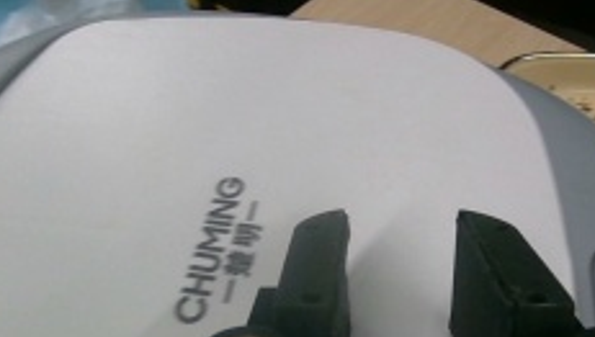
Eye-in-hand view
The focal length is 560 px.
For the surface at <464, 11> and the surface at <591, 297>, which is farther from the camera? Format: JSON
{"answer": "surface at <464, 11>"}
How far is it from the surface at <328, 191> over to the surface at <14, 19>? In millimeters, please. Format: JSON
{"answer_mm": 131}
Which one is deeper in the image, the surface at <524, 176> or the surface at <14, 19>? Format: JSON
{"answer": "surface at <14, 19>"}
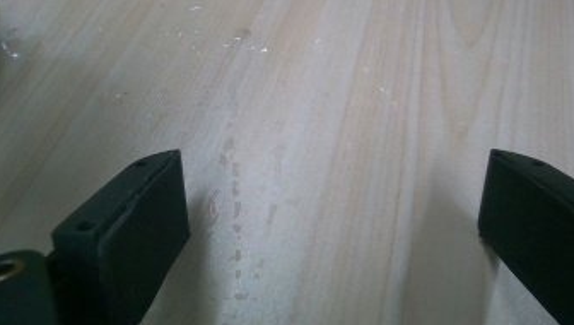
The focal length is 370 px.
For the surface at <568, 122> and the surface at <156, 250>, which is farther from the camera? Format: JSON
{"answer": "surface at <568, 122>"}
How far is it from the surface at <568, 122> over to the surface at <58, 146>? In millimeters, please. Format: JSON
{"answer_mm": 161}
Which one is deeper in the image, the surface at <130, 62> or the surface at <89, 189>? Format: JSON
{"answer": "surface at <130, 62>"}
